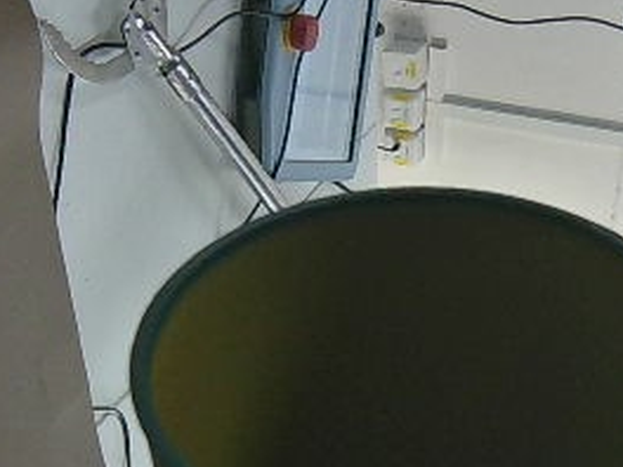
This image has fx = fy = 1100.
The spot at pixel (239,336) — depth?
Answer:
About 17.6 centimetres
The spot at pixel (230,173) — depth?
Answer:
About 94.5 centimetres
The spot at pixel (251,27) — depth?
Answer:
About 92.3 centimetres
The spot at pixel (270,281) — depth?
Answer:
About 17.6 centimetres
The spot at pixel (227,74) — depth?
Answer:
About 90.9 centimetres
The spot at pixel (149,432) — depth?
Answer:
About 14.1 centimetres
